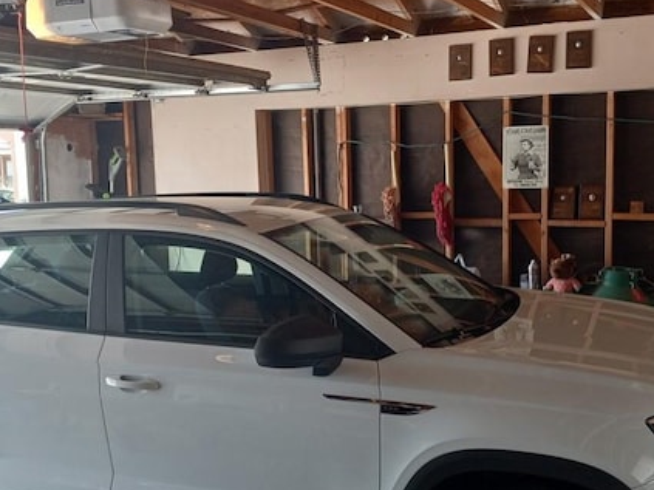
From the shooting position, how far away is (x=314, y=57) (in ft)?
22.2

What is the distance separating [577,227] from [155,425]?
4.74 m

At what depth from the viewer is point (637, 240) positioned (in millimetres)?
6229

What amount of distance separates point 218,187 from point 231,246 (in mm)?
5187

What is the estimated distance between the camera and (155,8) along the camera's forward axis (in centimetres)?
343

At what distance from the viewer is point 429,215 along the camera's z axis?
23.1ft

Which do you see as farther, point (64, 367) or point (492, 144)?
point (492, 144)

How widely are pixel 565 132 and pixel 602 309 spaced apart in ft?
12.4

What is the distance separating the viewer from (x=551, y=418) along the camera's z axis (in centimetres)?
214

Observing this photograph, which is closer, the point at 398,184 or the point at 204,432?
the point at 204,432

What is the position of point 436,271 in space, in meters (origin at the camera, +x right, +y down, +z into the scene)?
(0.47, 0.11, 3.18)

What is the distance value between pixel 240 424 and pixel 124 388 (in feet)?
1.50

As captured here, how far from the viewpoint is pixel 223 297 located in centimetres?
275

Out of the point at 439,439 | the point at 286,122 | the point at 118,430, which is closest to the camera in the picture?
the point at 439,439

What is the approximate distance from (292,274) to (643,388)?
116 centimetres

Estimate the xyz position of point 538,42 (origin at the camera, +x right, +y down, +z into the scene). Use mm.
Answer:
(1761, -1683, 6184)

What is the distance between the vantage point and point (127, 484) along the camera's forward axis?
270 centimetres

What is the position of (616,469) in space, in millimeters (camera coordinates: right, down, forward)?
(815, 633, 2076)

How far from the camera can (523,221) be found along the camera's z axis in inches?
260

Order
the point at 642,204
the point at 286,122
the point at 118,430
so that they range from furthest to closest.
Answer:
1. the point at 286,122
2. the point at 642,204
3. the point at 118,430

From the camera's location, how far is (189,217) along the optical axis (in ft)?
9.41

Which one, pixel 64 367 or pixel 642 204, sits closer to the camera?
pixel 64 367

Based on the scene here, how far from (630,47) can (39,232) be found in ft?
15.8
